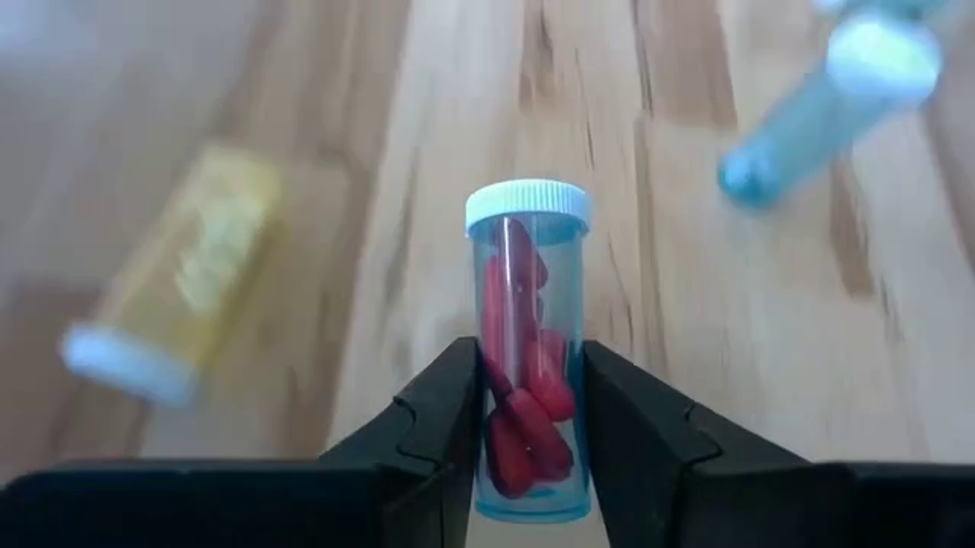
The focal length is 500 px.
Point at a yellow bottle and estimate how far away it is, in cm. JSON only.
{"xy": [191, 296], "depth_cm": 13.4}
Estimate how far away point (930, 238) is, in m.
0.184
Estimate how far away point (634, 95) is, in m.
0.188
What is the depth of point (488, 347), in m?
0.095
